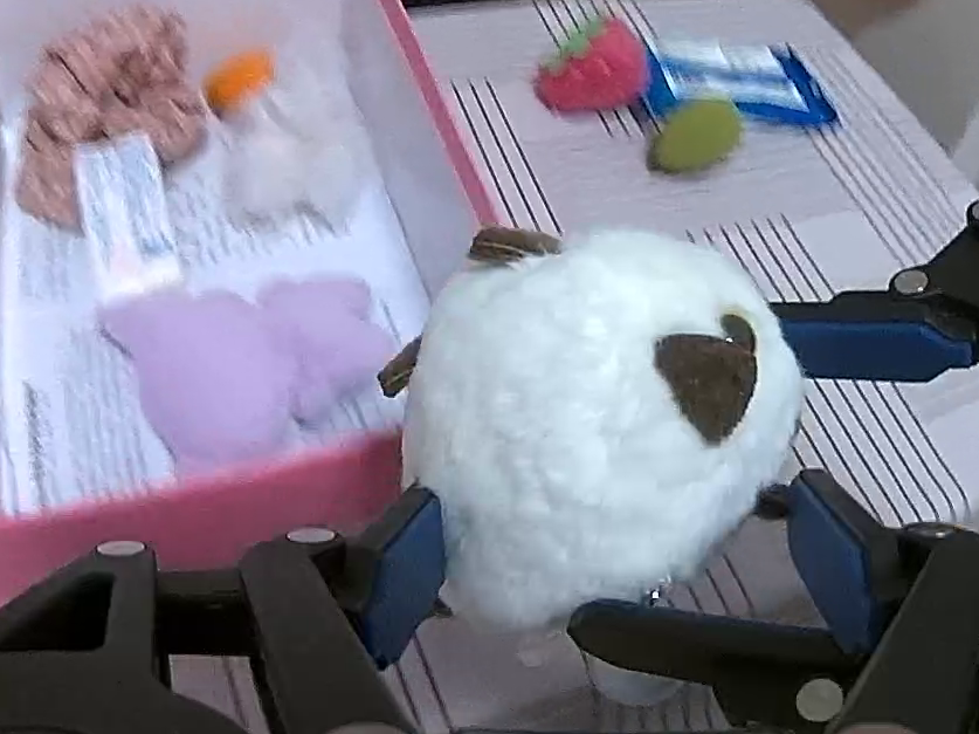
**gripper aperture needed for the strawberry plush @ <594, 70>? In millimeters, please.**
roughly 63 mm

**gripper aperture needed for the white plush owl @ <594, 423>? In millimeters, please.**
roughly 71 mm

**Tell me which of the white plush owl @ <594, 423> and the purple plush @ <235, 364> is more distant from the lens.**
The purple plush.

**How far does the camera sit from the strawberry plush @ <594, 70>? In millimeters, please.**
The camera is 474 mm from the strawberry plush @ <594, 70>.

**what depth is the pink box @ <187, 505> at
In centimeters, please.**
Roughly 20.6 cm.

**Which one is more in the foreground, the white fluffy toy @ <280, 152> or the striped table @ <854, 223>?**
The white fluffy toy, by the look of it.

